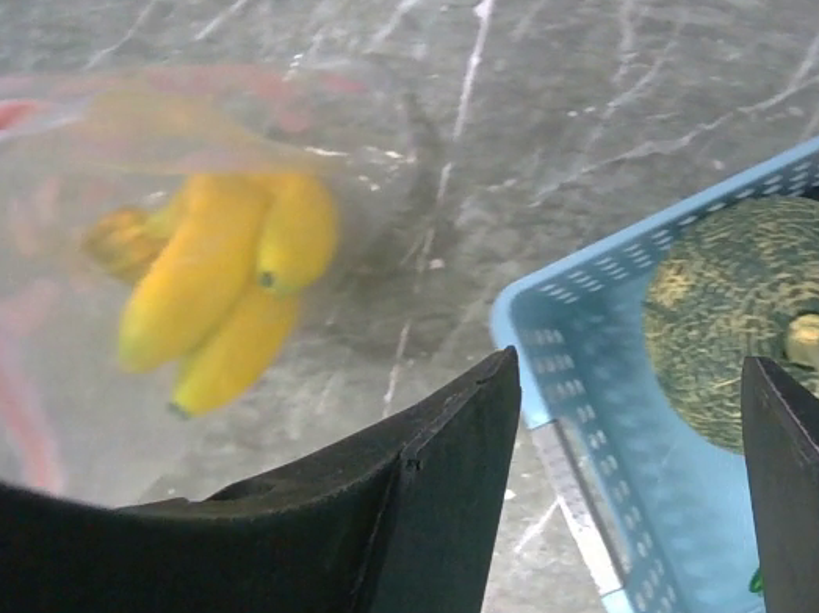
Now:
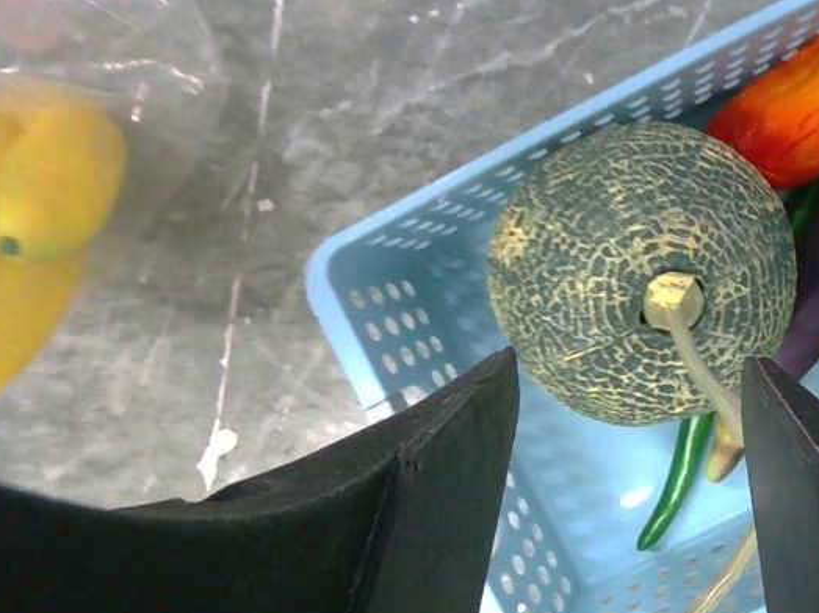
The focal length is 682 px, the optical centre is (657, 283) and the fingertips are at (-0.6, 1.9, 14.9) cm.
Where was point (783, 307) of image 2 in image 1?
out of view
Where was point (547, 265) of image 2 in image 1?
[705, 305]
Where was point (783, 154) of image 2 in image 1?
out of view
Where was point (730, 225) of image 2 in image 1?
out of view
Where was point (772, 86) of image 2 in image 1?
out of view
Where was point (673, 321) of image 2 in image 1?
[813, 355]
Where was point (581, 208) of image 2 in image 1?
[736, 259]
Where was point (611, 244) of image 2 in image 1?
[761, 288]
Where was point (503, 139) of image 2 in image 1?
[651, 211]
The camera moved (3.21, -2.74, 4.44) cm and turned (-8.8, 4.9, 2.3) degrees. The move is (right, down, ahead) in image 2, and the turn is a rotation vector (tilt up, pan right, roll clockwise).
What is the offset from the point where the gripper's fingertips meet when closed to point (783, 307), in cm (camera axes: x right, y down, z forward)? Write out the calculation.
Same point in image 1: out of view, so can't triangulate
Depth by eye ≈ 25.0 cm
Right of the camera = (x − centre x) × depth / focal length = (783 − 657) × 25.0 / 682 = 4.6 cm
Down from the camera = (y − centre y) × depth / focal length = (307 − 283) × 25.0 / 682 = 0.9 cm
From the fingertips = (right, down, depth) − fingertips = (4.6, 0.9, 25.0) − (-0.6, 1.9, 14.9) = (5.2, -1.0, 10.1) cm
Between the fingers? no
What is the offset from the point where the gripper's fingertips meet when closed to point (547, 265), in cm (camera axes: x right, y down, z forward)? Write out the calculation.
Same point in image 1: (705, 305)
Lens distortion: small
With the camera's turn undone = (705, 305) rotated by (8.8, -4.9, -2.3) degrees = (645, 199)
Shift in x = 645 − 547 = 98 px
Pixels from centre = 645 − 657 = -12 px
Depth = (focal length × move right − pixels from centre × move ahead) / shift = (682 × 3.21 − (-12) × 4.44) / 98 = (2189.22 − (-53.28)) / 98 = 2242.5 / 98 = 22.9 cm
Right of the camera = (x − centre x) × depth / focal length = (547 − 657) × 22.9 / 682 = -3.7 cm
Down from the camera = (y − centre y) × depth / focal length = (265 − 283) × 22.9 / 682 = -0.6 cm
From the fingertips = (right, down, depth) − fingertips = (-3.7, -0.6, 22.9) − (-0.6, 1.9, 14.9) = (-3.1, -2.5, 8.0) cm
Between the fingers? no
